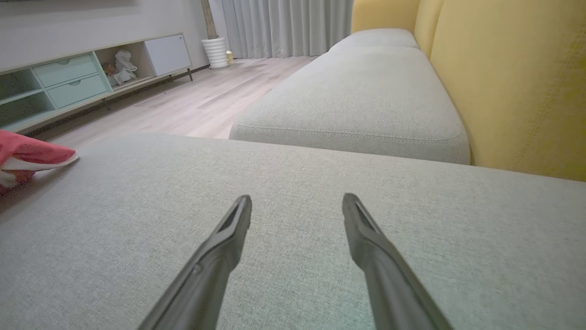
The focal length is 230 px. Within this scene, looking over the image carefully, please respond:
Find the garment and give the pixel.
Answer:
[27,156]

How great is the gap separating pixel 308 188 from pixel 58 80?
227.2 cm

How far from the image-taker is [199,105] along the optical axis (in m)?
1.871

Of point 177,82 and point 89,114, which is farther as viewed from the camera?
point 177,82

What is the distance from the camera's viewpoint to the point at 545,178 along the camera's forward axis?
26.4 cm

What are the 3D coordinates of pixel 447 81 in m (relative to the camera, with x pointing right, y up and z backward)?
(0.510, 0.337, -0.732)

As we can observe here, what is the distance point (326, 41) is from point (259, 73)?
1.312m

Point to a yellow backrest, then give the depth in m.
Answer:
(512, 82), 0.361 m

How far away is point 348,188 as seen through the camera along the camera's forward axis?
25.4cm

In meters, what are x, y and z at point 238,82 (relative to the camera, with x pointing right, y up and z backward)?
(-0.590, 1.083, -2.415)

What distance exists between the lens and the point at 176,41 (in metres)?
2.369

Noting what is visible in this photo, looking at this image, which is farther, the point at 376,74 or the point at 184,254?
the point at 376,74

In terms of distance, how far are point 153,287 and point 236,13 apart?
14.223ft

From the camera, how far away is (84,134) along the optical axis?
1.598 metres

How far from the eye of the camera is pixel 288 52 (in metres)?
3.532

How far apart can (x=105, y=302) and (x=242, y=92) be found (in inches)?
85.35

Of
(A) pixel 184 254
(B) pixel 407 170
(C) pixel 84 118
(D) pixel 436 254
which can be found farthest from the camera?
(C) pixel 84 118

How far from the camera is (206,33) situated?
3.152m

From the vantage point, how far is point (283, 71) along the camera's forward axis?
2652mm
